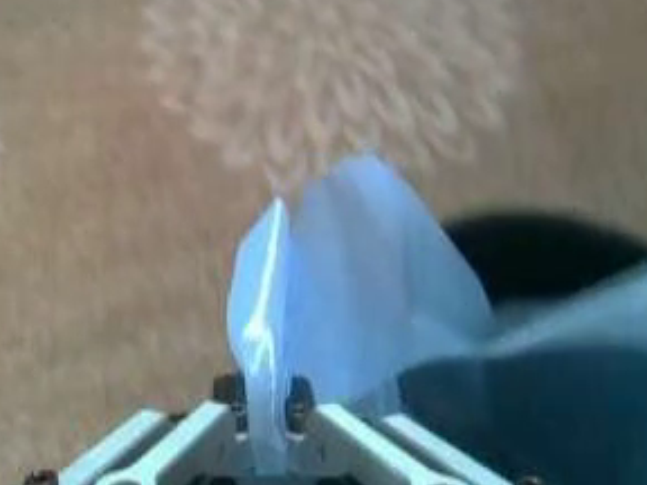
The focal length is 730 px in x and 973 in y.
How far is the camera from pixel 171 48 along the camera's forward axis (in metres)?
0.830

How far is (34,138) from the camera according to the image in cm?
74.2

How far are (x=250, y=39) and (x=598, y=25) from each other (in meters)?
0.407

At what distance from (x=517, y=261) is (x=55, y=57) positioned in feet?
2.016

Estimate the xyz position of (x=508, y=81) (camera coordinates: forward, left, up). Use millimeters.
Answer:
(832, -201, 135)

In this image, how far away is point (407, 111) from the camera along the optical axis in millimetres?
797

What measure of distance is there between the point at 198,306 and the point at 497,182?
31.1 cm

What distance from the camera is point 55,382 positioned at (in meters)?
0.601

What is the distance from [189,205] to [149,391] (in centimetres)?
16.0

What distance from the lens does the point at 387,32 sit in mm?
865

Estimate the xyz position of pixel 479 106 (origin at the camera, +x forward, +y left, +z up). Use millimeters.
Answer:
(806, -164, 111)

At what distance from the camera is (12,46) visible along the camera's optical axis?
819 millimetres

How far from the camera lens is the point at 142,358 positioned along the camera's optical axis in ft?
2.033

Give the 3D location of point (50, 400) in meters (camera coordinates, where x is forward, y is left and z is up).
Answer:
(0.591, 0.226, -0.098)

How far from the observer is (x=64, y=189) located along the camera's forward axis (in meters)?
0.708

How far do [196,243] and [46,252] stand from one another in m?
0.143

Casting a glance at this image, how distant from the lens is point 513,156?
0.771 m
